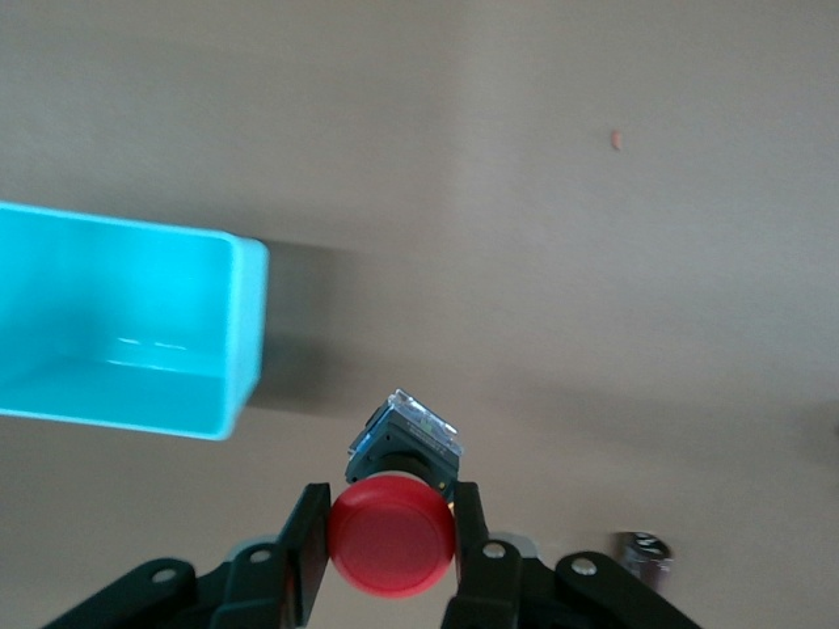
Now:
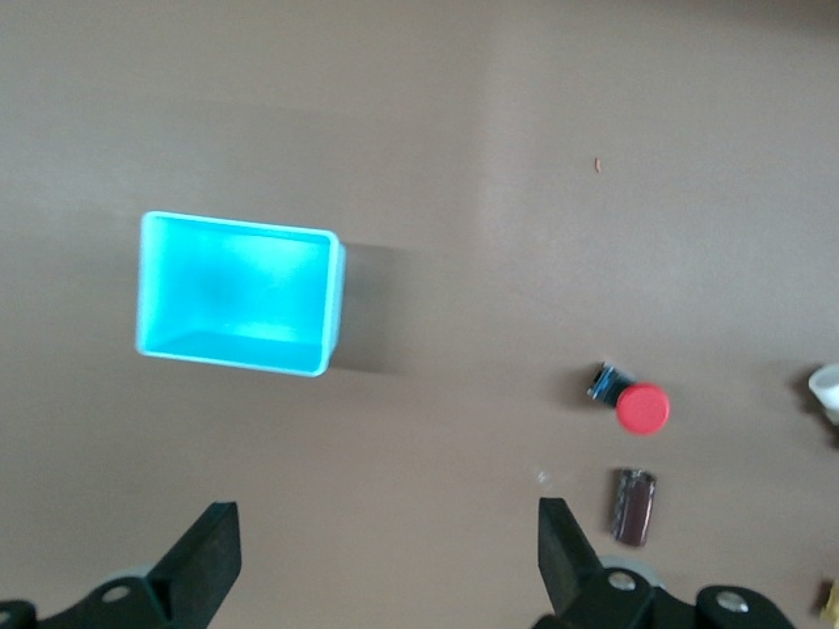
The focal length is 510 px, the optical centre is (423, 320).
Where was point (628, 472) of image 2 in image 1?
[634, 537]
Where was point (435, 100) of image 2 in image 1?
[392, 37]
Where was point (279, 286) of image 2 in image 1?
[176, 298]
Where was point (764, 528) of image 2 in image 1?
[794, 600]
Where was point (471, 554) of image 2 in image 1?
out of view
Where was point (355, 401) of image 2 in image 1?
[285, 450]
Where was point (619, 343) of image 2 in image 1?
[631, 379]
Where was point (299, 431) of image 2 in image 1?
[211, 488]
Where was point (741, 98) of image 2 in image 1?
[818, 50]
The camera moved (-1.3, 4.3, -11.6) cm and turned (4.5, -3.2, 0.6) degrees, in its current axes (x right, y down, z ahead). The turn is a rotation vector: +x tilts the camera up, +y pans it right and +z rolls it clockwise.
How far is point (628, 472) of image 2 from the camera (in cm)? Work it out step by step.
Match in image 1: (634, 537)
Lens distortion: small
Corrected for the turn = (634, 537) rotated by (-4.5, 3.2, -0.6) degrees = (680, 590)
Disparity in y = 590 - 472 = 118 px
Pixels from centre = 590 - 320 = 270 px
Depth = (focal length * move down - pixels from centre * move ahead) / disparity = (510 * 4.3 - 270 * (-11.6)) / 118 = (2193 - (-3132)) / 118 = 5325 / 118 = 45.1 cm
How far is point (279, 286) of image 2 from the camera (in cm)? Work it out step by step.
Match in image 1: (176, 298)
Lens distortion: small
Corrected for the turn = (176, 298) rotated by (-4.5, 3.2, -0.6) degrees = (210, 341)
Disparity in x = 210 - 279 = -69 px
Pixels from centre = 210 - 423 = -213 px
Depth = (focal length * move right - pixels from centre * move ahead) / disparity = (510 * (-1.3) - (-213) * (-11.6)) / (-69) = (-663 - 2470.8) / (-69) = -3133.8 / (-69) = 45.4 cm
